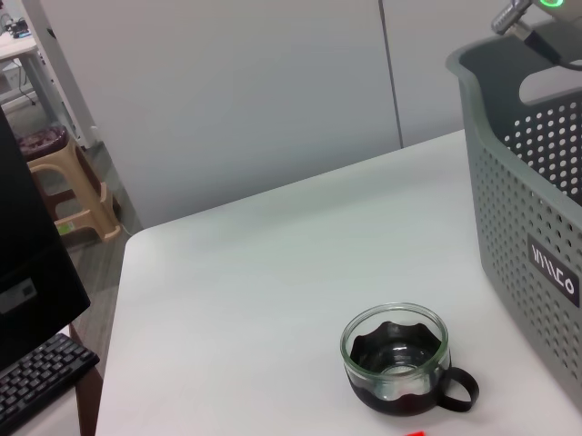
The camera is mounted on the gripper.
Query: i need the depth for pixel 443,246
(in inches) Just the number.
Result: 21.0
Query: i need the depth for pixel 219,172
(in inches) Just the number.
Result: 29.8
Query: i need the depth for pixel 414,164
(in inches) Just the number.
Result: 27.3
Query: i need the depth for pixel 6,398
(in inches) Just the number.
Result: 31.0
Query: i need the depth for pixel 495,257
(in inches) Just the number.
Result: 16.8
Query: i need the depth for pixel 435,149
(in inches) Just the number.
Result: 28.2
